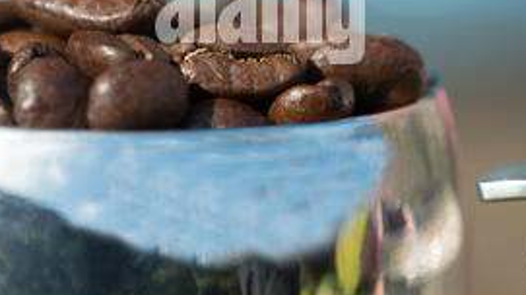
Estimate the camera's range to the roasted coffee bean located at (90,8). 115 millimetres from the camera.
